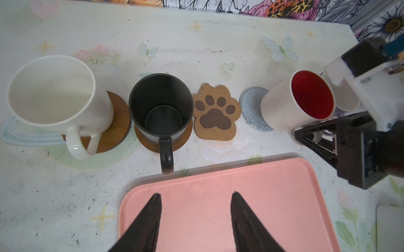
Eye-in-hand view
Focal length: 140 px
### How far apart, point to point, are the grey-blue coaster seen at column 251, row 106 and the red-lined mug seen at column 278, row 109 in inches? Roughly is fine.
~3 inches.

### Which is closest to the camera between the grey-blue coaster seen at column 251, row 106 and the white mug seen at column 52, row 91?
The white mug.

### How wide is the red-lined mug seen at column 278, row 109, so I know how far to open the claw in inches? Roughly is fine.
~3 inches.

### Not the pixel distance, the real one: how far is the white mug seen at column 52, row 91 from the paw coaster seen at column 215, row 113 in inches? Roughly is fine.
~10 inches.

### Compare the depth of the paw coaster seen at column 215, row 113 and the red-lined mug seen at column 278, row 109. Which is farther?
The paw coaster.

